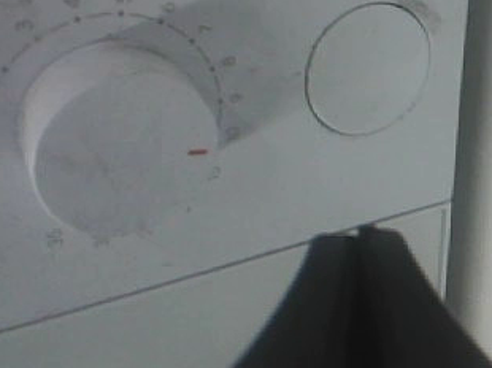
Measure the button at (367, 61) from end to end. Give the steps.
True span ≈ 3.4 cm
Opposite edges: (367, 3), (367, 134)
Apparent span = 134 - 3 = 131 px
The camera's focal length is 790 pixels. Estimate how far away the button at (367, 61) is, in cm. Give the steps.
Depth = focal length · true span / apparent span = 790 · 3.4 / 131 = 20.5 cm
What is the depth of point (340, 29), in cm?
18.7
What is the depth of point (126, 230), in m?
0.161
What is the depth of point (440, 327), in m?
0.088
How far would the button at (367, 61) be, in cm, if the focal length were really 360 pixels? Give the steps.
Depth = focal length · true span / apparent span = 360 · 3.4 / 131 = 9.3 cm
